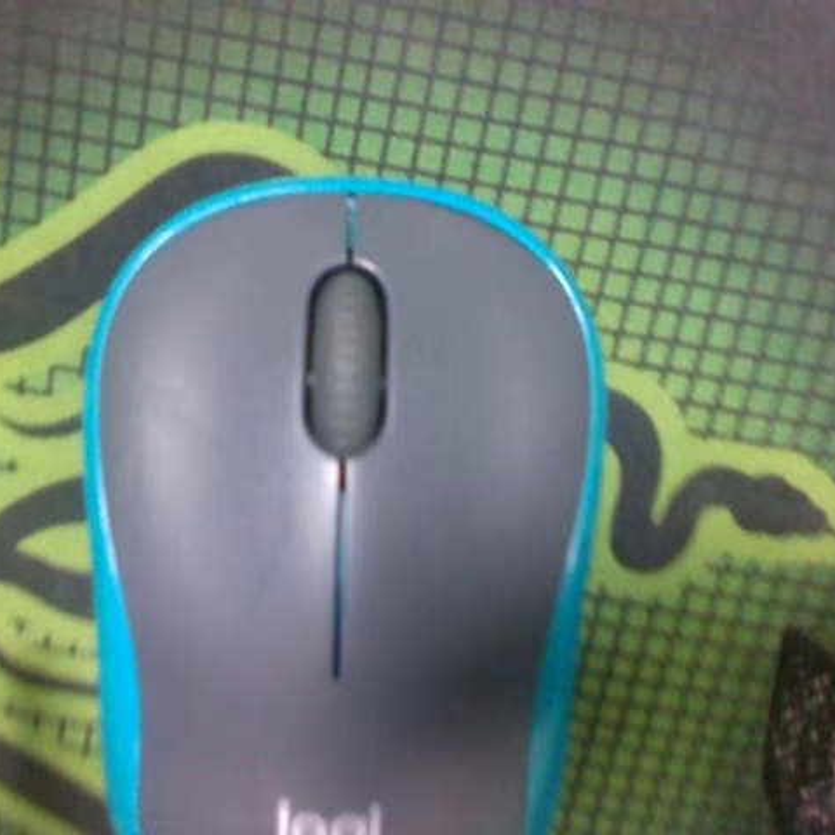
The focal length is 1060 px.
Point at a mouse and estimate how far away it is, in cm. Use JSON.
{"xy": [345, 416], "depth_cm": 10.4}
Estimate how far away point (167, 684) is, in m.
0.107
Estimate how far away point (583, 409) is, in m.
0.107
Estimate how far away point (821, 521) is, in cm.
13.3
